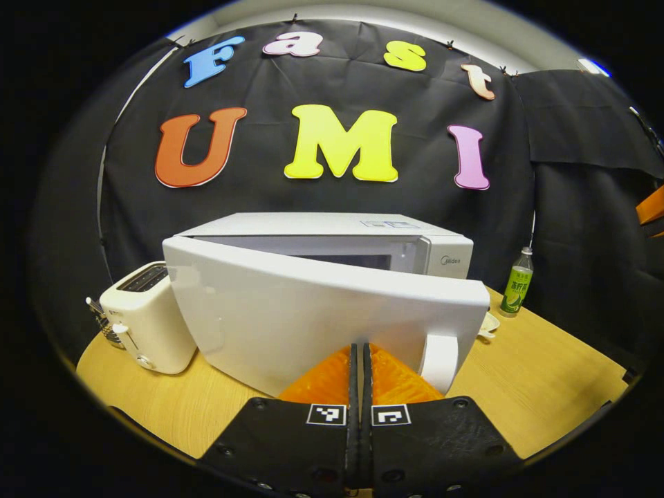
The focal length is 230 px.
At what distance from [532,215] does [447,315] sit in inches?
38.82

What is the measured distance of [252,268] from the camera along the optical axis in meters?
0.147

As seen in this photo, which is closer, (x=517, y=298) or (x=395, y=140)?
(x=517, y=298)

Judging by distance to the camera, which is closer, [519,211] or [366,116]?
[366,116]

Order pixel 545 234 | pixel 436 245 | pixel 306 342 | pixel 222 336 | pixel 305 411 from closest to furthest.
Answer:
pixel 305 411, pixel 306 342, pixel 222 336, pixel 436 245, pixel 545 234

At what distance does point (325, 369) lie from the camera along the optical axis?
0.107 metres

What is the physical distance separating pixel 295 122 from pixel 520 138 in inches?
36.56

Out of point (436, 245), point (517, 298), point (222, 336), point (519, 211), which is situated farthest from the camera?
point (519, 211)

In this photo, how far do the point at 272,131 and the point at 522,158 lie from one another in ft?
3.222

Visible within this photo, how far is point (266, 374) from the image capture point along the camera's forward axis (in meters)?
0.198

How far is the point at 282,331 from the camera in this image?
158 millimetres

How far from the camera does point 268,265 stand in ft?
0.475

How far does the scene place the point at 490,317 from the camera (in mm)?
388

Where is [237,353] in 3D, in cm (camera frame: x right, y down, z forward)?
(-10.6, 12.5, 19.9)

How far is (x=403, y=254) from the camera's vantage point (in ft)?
0.875

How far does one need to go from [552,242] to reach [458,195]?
0.480 meters

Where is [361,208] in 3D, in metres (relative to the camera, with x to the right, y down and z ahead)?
(0.085, -0.137, 0.640)

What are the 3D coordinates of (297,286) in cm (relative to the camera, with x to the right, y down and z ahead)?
(-2.3, 2.7, 13.8)

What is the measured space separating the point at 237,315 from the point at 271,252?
0.094 m

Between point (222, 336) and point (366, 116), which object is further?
point (366, 116)

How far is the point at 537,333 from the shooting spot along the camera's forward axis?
304mm

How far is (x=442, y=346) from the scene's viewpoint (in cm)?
11.0

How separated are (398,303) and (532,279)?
96.9 centimetres
